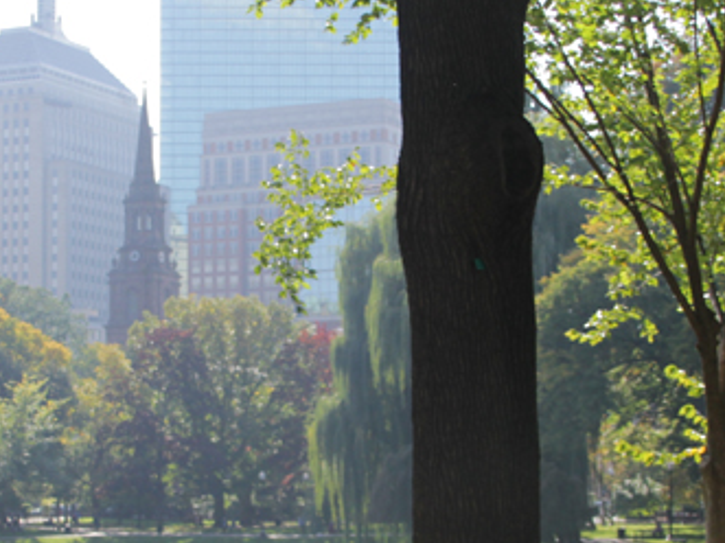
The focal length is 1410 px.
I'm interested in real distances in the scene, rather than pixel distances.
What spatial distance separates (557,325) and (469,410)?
1411 inches

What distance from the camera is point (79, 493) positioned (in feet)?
253

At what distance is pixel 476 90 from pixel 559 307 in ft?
116

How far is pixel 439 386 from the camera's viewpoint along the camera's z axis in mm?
6913

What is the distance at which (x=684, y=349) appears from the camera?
3983cm

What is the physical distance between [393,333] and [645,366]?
313 inches

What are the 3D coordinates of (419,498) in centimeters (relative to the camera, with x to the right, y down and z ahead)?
(28, 112, 689)

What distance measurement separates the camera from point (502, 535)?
6753 mm

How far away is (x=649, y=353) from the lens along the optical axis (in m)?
41.1

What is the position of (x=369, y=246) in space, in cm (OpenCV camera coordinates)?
(26, -79, 4609)

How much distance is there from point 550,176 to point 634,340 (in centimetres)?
3044

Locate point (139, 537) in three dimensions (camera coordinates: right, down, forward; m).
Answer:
(-10.26, 12.33, 65.41)

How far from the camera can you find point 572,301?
41698mm

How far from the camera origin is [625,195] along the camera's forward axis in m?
12.4

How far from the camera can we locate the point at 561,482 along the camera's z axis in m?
42.5

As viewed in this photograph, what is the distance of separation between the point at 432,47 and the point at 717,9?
15.1 ft

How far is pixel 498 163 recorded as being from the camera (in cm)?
686

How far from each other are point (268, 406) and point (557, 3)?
6081 cm
